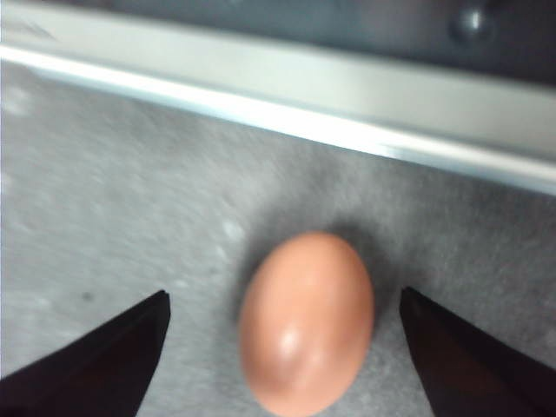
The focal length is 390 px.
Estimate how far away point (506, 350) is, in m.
0.083
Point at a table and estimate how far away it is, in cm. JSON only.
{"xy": [114, 209], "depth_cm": 17.8}
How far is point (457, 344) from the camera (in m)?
0.088
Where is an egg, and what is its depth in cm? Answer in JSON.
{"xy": [306, 324], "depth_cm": 12.0}
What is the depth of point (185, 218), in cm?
17.1
